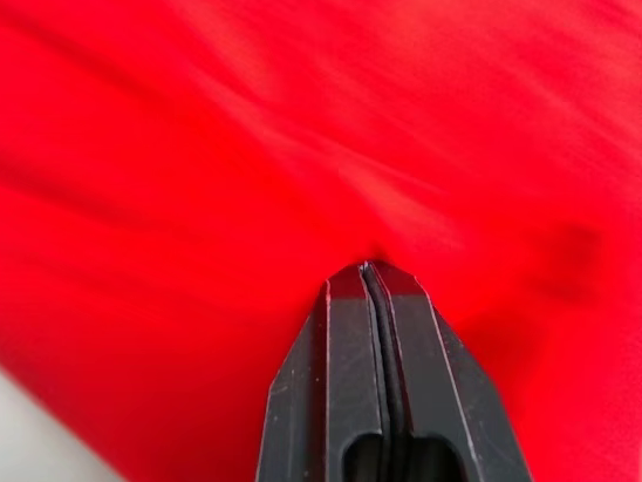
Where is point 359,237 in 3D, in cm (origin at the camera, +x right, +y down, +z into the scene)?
(0.8, -0.1, 9.2)

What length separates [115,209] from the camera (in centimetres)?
9.4

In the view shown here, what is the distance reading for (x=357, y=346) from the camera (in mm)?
66

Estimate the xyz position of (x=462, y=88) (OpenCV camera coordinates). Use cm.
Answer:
(3.2, -3.5, 10.2)

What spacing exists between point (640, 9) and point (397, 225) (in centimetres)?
8.9

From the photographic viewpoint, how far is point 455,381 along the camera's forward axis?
6.1 cm

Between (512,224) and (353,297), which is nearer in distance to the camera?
(353,297)

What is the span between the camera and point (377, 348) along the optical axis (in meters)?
0.066

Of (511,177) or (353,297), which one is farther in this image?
(511,177)

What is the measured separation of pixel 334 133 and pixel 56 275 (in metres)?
0.062

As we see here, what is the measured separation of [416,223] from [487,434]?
0.152ft

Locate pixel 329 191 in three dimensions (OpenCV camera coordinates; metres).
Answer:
(0.002, -0.010, 0.092)

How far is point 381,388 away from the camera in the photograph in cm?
6.1

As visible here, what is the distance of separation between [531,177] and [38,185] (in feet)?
0.341

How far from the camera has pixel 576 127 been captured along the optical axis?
4.07 inches

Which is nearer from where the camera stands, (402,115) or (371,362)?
(371,362)

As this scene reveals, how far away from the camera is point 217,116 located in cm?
9.3

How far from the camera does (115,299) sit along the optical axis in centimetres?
9.1

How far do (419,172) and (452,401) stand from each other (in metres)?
0.052

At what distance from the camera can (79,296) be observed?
0.298 ft
